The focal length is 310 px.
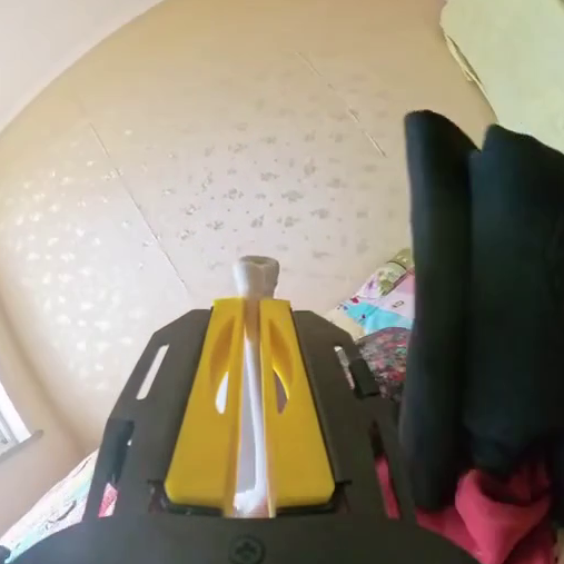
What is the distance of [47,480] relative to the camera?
1.22m

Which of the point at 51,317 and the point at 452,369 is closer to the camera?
the point at 452,369

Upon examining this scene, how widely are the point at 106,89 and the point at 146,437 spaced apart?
86.30 inches

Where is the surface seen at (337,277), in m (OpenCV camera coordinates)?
(0.273, -0.024, 1.525)

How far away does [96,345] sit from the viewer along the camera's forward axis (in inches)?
63.06

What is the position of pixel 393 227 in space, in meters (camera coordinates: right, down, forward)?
(0.552, -0.274, 1.501)

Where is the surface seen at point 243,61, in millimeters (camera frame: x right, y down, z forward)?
(-181, -1214, 1485)

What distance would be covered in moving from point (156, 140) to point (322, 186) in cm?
93.1

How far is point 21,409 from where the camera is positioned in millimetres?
1372

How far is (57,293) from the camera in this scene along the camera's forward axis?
160.8cm

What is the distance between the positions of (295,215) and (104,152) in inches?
46.41

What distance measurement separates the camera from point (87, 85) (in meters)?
1.55

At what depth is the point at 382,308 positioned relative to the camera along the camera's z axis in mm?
1123

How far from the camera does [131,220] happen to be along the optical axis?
1.57 m

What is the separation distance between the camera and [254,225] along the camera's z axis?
1.54 meters

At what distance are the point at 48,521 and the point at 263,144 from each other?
1.86m

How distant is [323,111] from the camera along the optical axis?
4.899 ft

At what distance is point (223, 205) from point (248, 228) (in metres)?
0.18

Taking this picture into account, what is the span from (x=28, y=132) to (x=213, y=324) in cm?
252.3

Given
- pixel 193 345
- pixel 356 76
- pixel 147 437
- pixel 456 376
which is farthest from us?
pixel 356 76

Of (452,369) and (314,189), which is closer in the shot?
(452,369)

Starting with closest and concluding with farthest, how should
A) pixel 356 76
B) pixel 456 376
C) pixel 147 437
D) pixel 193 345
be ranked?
pixel 147 437 → pixel 193 345 → pixel 456 376 → pixel 356 76

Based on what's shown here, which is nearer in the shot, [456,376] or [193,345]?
[193,345]
